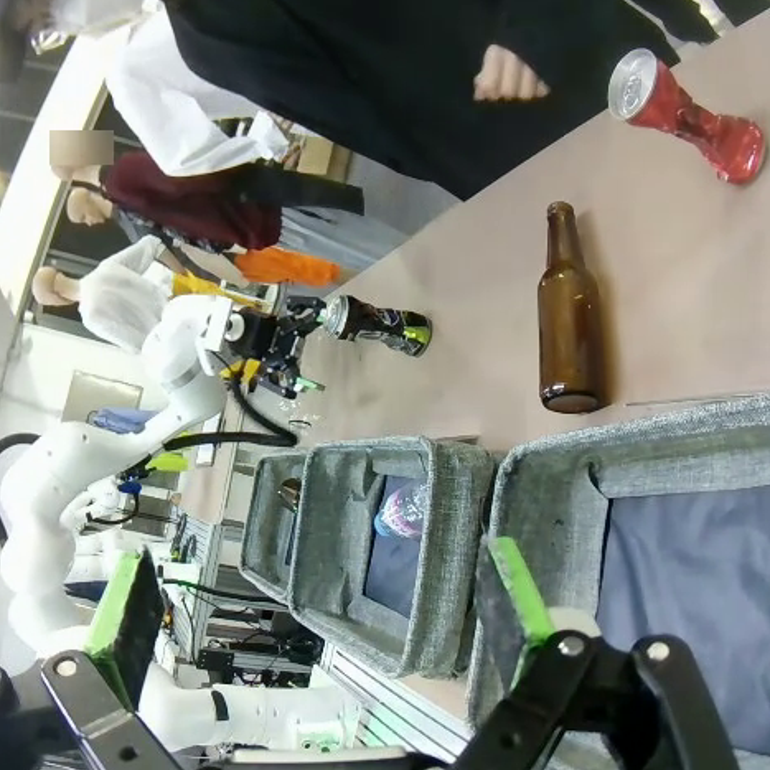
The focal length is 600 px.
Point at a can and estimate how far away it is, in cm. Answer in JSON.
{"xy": [353, 320], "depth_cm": 72.5}
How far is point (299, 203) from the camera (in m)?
2.069
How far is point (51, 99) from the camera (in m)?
4.354
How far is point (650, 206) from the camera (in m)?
0.423
